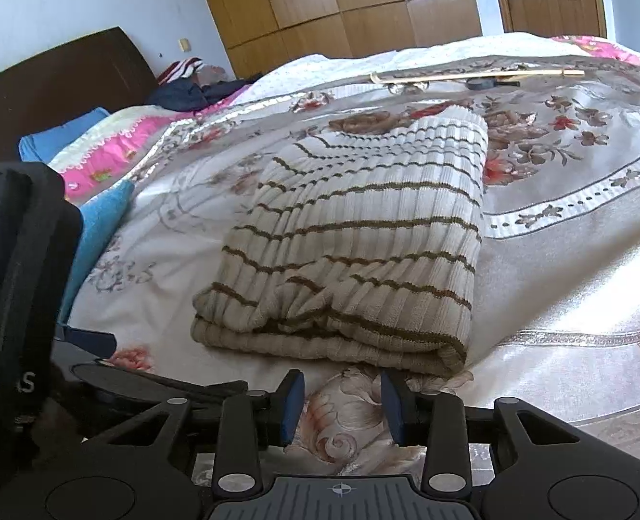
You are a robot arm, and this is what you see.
> Estimate, in the real 3D scene, the distance from the spot at pixel (99, 200) to the spot at pixel (385, 140). Give it in centimetres.
43.6
> the depth at the sweater located at (366, 246) (centimetres)?
22.0
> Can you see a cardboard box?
No.
> If you stretched a string from the spot at pixel (459, 405) straight to the spot at pixel (217, 227), how long would it be (centimetres)?
33.6
